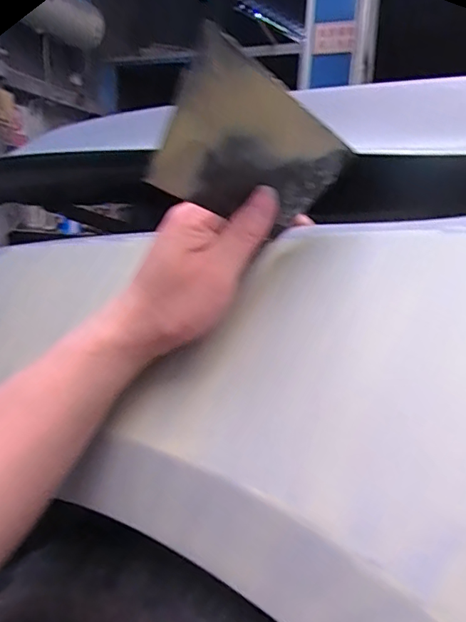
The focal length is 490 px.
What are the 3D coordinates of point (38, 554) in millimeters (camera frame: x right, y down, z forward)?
(-179, 224, 449)

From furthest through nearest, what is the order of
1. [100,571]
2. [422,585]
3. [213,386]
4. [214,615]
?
[100,571] → [214,615] → [213,386] → [422,585]

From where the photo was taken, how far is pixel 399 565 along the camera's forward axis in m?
0.22

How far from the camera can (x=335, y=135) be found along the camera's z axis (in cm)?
27.2

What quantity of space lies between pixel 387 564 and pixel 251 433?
0.09 metres

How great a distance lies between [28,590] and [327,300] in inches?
15.09

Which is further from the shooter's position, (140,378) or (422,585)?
(140,378)

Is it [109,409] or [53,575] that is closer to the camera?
[109,409]

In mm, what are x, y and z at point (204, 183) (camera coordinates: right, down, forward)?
(-15, -67, 257)

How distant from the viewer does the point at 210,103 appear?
22.7cm

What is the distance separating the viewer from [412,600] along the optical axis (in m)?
0.21

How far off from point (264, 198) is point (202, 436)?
0.466 ft

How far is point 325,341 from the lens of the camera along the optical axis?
27.4 cm

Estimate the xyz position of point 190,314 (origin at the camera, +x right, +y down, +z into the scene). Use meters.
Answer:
(-0.024, 0.002, 0.272)

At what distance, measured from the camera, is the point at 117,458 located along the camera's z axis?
304 millimetres

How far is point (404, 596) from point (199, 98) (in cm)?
24.3

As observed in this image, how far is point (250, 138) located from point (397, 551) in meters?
0.21

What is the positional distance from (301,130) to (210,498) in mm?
212

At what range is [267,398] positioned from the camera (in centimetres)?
27.7

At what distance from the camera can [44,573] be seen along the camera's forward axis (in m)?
0.43

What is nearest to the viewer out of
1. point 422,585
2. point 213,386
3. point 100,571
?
point 422,585

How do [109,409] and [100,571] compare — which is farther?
[100,571]

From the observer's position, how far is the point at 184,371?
0.29 meters
